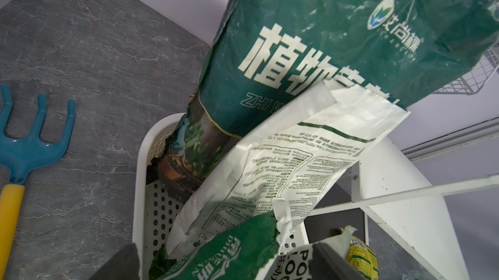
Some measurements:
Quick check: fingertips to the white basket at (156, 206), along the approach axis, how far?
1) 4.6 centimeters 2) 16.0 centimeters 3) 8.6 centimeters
2
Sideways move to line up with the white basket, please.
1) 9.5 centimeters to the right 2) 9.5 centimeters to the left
2
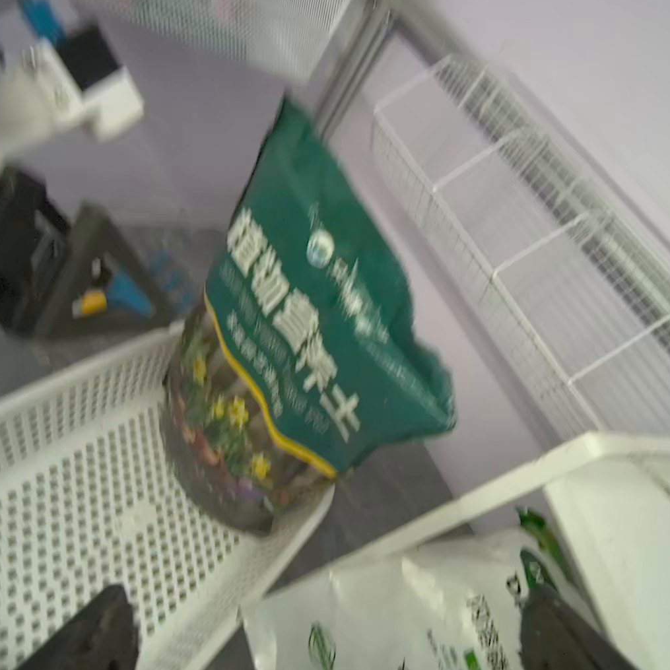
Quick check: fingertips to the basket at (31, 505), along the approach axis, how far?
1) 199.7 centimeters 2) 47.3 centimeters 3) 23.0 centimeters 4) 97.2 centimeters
3
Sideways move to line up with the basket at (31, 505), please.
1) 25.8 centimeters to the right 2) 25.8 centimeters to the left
2
